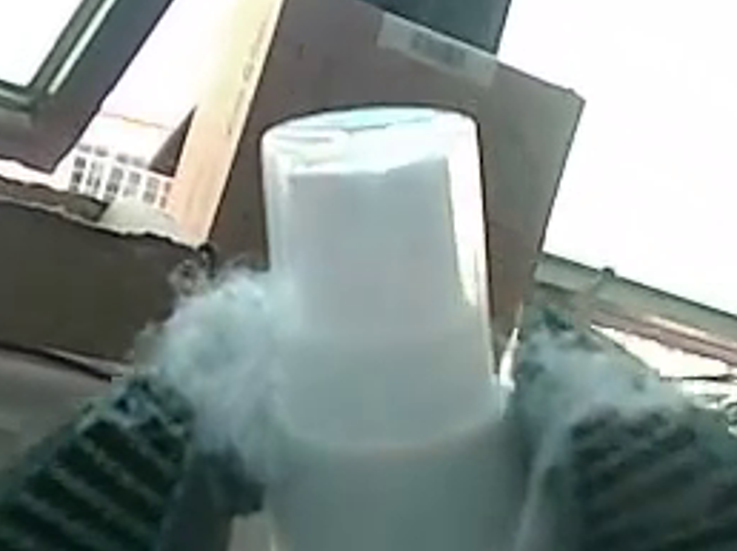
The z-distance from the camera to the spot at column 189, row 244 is 504 mm.
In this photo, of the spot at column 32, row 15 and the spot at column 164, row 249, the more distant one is the spot at column 32, row 15.
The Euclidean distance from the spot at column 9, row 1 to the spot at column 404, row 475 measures 973 mm.
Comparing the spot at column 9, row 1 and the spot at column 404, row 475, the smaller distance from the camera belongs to the spot at column 404, row 475.
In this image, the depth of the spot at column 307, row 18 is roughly 593 mm.
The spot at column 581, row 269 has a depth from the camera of 1462 mm.
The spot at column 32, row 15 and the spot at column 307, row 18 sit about 512 mm from each other.
